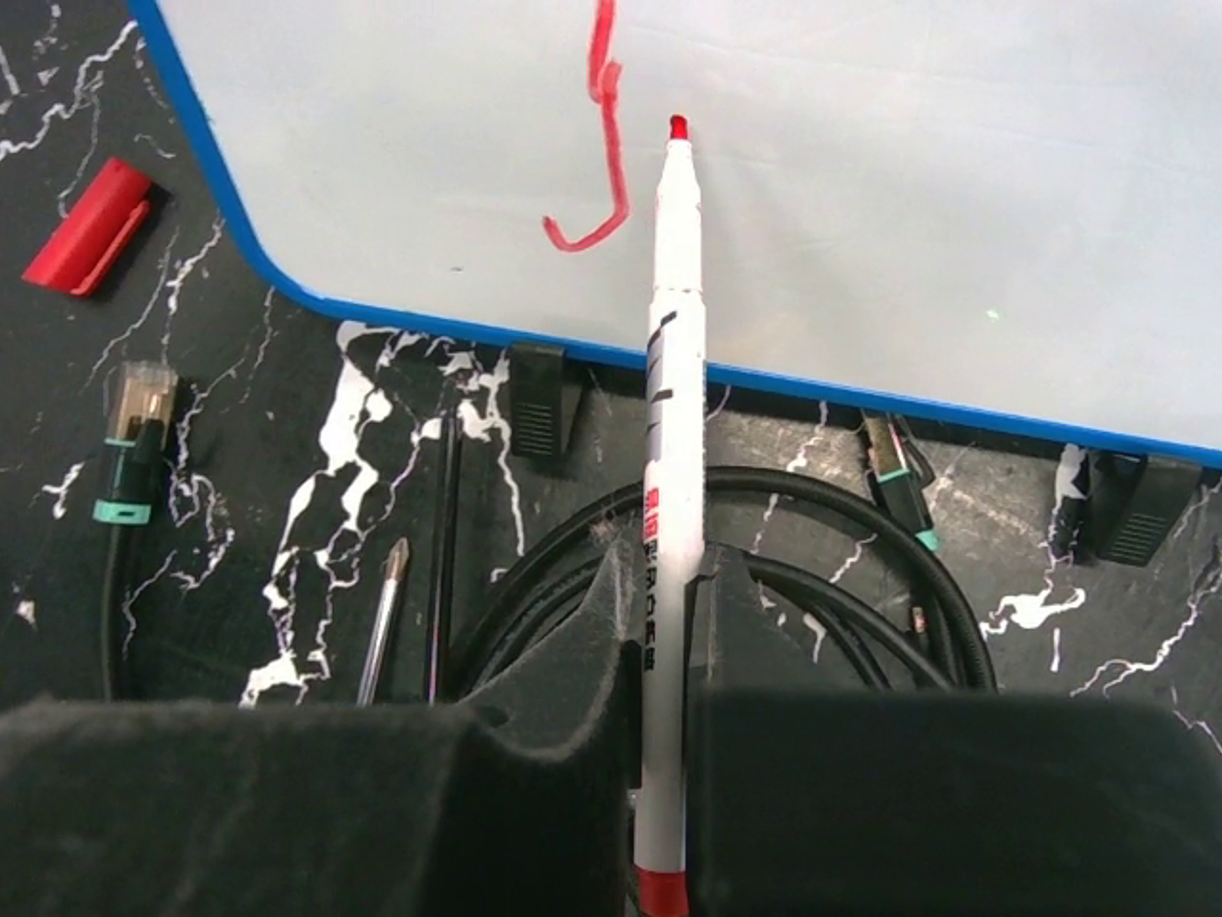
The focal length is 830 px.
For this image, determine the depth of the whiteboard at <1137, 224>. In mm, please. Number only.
160
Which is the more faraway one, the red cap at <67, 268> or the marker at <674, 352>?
red cap
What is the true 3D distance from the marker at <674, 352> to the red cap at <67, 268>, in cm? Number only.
20
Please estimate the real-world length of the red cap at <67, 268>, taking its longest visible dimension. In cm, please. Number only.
4
